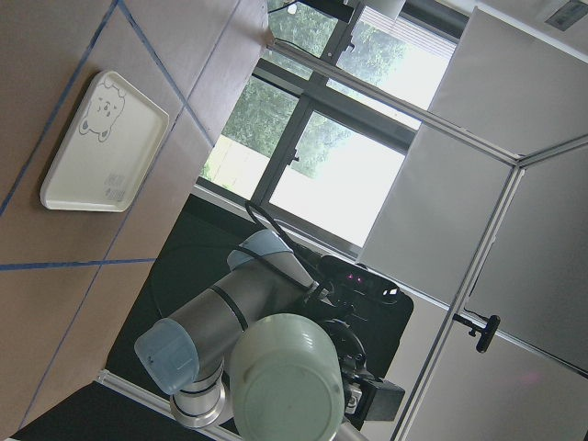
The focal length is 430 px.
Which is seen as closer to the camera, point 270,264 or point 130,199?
point 270,264

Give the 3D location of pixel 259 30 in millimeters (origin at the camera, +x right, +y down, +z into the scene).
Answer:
(-103, -566, 1256)

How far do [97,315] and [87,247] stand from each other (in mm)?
312

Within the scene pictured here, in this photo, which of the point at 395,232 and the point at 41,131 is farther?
the point at 395,232

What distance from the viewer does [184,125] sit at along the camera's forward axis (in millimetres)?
1032

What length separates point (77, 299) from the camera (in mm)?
908

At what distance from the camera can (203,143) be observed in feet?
4.093

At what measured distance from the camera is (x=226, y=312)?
544 millimetres

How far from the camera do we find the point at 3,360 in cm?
72.5

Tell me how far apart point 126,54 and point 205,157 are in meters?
0.686

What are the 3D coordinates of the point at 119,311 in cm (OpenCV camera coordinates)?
(-50.4, 25.7, 123.5)

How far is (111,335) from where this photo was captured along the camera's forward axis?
4.164 feet

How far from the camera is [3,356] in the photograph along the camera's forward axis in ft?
2.357

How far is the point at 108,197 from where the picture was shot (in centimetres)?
82.2

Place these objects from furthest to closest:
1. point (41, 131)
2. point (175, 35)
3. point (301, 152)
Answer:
point (301, 152) → point (175, 35) → point (41, 131)

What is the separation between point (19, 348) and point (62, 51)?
53.9 cm

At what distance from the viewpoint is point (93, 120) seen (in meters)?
0.648

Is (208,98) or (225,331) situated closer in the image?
(225,331)

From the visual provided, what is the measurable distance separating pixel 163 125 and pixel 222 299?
1.613 feet

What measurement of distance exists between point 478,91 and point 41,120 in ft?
8.365

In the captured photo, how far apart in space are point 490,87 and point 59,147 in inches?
100.66

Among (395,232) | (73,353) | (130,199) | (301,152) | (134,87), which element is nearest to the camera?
(134,87)

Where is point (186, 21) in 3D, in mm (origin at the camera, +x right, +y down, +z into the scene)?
(-201, -374, 791)
